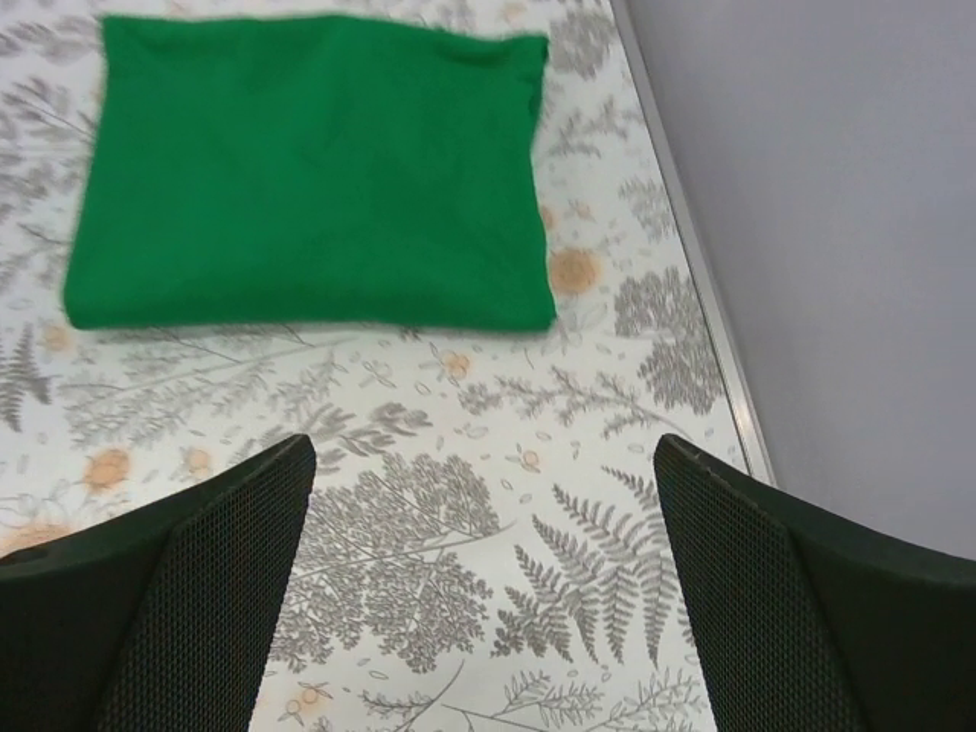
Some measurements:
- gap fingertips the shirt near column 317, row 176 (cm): 23
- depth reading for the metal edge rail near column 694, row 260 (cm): 37
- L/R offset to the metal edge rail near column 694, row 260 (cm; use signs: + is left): -13
